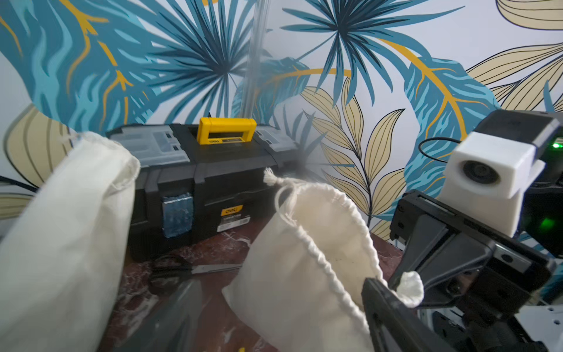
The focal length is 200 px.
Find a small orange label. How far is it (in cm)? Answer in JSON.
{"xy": [231, 210], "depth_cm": 43.7}
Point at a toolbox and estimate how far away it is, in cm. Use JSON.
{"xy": [202, 191], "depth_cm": 35.1}
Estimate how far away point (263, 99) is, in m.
0.742
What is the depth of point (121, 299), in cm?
31.7
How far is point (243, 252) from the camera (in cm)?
44.9
